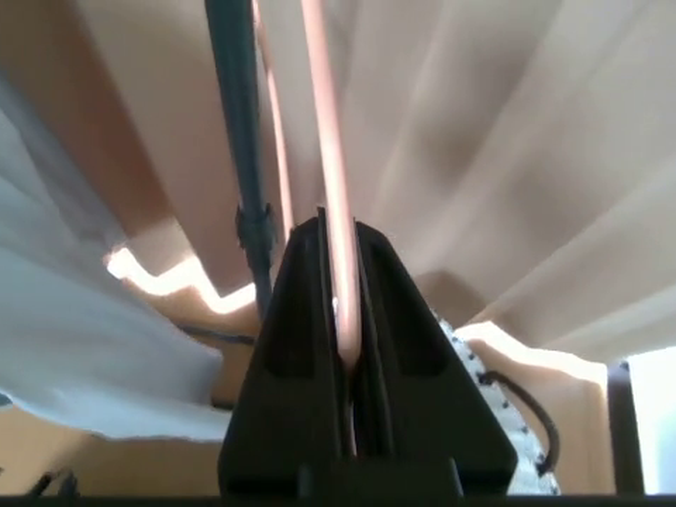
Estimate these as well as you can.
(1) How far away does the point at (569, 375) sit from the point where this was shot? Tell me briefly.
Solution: Roughly 115.4 centimetres from the viewpoint.
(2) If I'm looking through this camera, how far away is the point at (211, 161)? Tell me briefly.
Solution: Roughly 61.3 centimetres.
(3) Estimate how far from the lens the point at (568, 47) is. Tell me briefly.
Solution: 40.1 centimetres or so.
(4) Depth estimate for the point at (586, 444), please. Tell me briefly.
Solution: 109.8 centimetres.
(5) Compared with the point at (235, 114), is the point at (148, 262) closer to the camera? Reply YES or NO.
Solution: NO.
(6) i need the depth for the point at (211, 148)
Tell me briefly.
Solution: Roughly 58.5 centimetres from the viewpoint.
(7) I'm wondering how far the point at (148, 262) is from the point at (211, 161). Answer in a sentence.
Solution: It comes to 48.9 centimetres.
